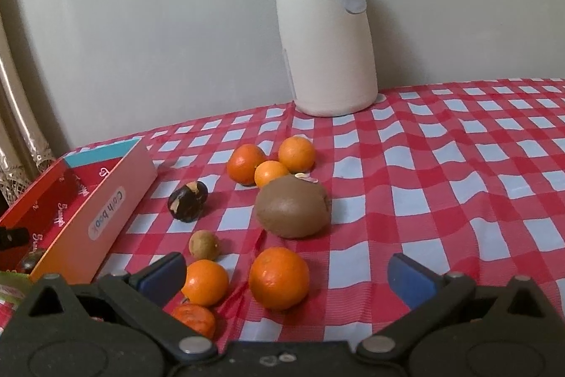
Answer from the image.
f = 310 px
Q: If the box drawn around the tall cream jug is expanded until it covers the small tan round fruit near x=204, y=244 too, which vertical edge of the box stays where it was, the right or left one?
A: right
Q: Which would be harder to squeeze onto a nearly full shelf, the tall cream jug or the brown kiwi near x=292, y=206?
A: the tall cream jug
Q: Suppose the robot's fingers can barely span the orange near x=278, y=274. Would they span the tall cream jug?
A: no
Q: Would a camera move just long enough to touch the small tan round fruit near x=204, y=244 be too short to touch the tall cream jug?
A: yes
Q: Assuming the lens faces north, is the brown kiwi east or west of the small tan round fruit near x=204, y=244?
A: east
